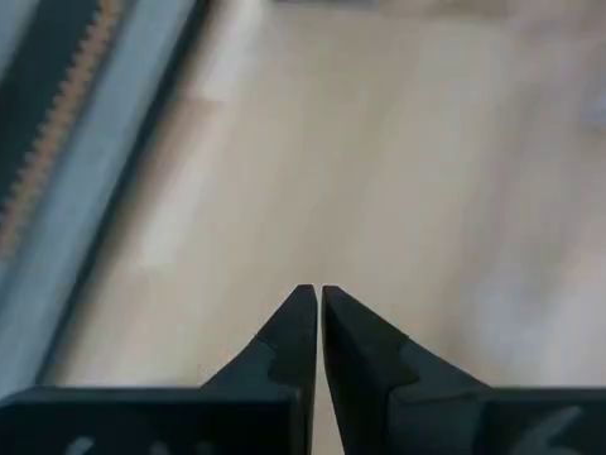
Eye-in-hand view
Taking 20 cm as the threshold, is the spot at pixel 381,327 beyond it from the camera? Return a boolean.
False

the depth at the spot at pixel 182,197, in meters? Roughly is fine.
Estimated at 0.32 m.

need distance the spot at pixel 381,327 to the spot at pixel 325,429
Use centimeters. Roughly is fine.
Estimated: 20 cm.

